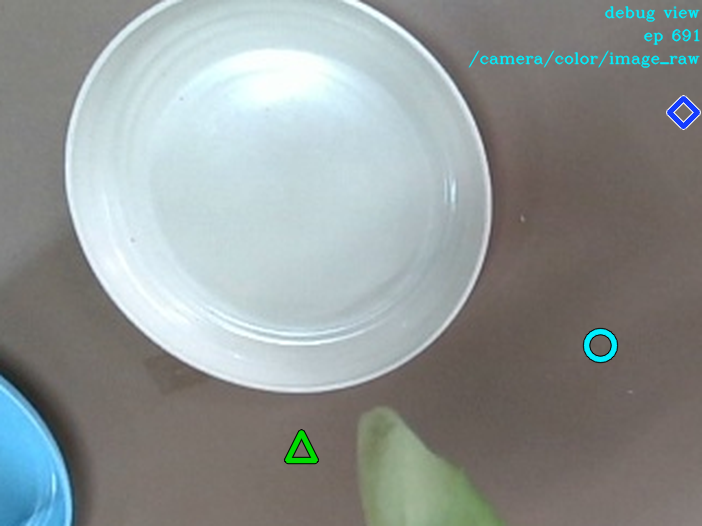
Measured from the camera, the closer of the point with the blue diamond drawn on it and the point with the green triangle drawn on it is the point with the blue diamond drawn on it.
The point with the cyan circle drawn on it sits 44.2 cm from the camera.
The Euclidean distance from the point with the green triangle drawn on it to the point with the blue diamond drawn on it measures 27.3 cm.
